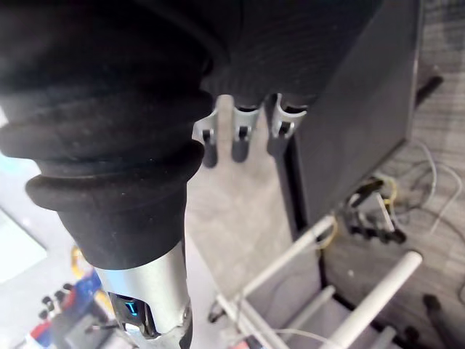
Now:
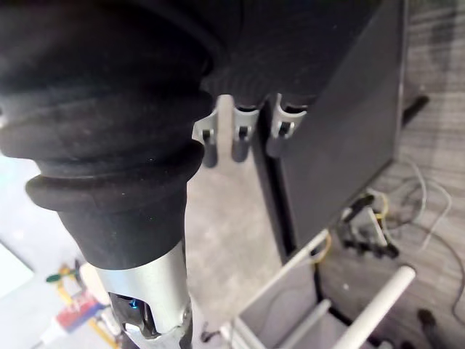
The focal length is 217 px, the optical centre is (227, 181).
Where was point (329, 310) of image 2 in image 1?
[333, 296]
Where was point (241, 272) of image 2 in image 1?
[253, 245]
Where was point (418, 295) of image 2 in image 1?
[423, 280]
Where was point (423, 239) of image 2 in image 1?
[432, 224]
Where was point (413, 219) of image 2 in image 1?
[421, 204]
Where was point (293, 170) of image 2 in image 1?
[306, 145]
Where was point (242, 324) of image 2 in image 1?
[248, 306]
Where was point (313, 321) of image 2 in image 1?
[317, 307]
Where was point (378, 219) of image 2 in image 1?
[386, 204]
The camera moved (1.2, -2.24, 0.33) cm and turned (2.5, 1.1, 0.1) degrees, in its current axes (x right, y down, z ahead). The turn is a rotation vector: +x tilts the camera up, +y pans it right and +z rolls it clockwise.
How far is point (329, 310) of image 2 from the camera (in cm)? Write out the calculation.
Match in image 1: (333, 296)
Lens distortion: small
Corrected for the turn = (333, 296) rotated by (-2.5, -1.1, -0.1) degrees = (331, 307)
Disparity in y = 307 - 310 = -3 px, too small to triangulate
Depth ~ 141.8 cm
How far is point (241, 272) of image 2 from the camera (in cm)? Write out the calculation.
Match in image 1: (253, 245)
Lens distortion: small
Corrected for the turn = (253, 245) rotated by (-2.5, -1.1, -0.1) degrees = (249, 255)
Disparity in y = 255 - 272 = -17 px
Pixels from centre = 255 - 181 = 74 px
Depth = (focal length * move down - pixels from centre * move ahead) / disparity = (217 * (-2.24) - 74 * 0.33) / (-17) = (-486.08 - 24.42) / (-17) = -510.5 / (-17) = 30.0 cm
